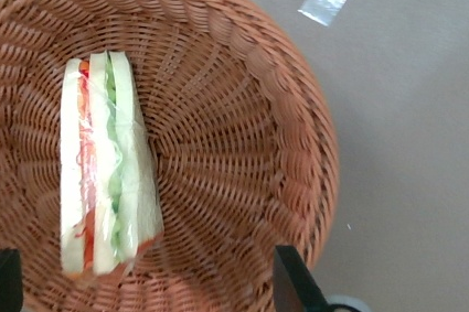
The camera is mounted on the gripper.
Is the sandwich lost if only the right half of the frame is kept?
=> yes
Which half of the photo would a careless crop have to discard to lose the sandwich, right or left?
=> left
